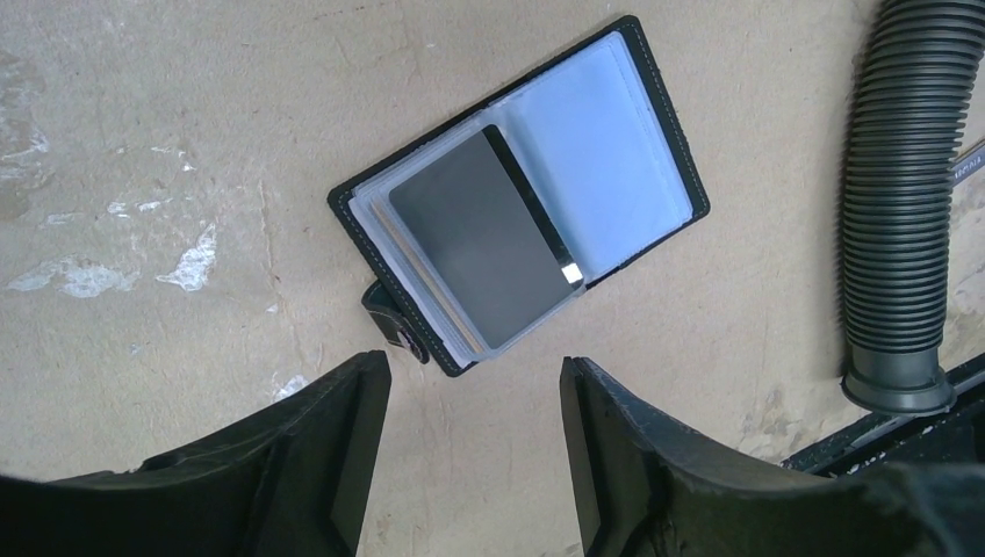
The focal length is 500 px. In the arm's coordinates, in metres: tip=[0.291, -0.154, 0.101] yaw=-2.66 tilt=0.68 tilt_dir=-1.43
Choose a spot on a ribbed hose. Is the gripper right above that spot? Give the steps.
Ribbed hose: pixel (914, 80)
Going straight down, the gripper lands at: (434, 299)
Offset right in the image ≈ 0.232 m
Offset up in the image ≈ 0.103 m
Image right, in the arm's axes = (cos(yaw), sin(yaw)) = (cos(-2.66), sin(-2.66)) = (-0.886, -0.463)
Image up, in the arm's axes = (-sin(yaw), cos(yaw)) = (0.463, -0.886)
Move = offset right × image right + offset up × image up = 0.232 × (-0.886, -0.463) + 0.103 × (0.463, -0.886) = (-0.158, -0.199) m
Goal = tip + move = (0.291, -0.154) + (-0.158, -0.199) = (0.133, -0.353) m
Distance to move = √((-0.158)² + (-0.199)²) = 0.254 m
Lined up (within 0.02 m)? 0.254 ≥ 0.02, so no
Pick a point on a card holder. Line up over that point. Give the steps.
Card holder: pixel (541, 190)
Going straight down, the gripper lands at: (434, 299)
Offset right in the image ≈ 0.049 m
Offset up in the image ≈ 0.048 m
Image right, in the arm's axes = (cos(yaw), sin(yaw)) = (cos(-2.66), sin(-2.66)) = (-0.886, -0.463)
Image up, in the arm's axes = (-sin(yaw), cos(yaw)) = (0.463, -0.886)
Move = offset right × image right + offset up × image up = 0.049 × (-0.886, -0.463) + 0.048 × (0.463, -0.886) = (-0.021, -0.065) m
Goal = tip + move = (0.291, -0.154) + (-0.021, -0.065) = (0.270, -0.219) m
Distance to move = √((-0.021)² + (-0.065)²) = 0.068 m
Lined up before the move (within 0.02 m)? 0.068 ≥ 0.02, so no
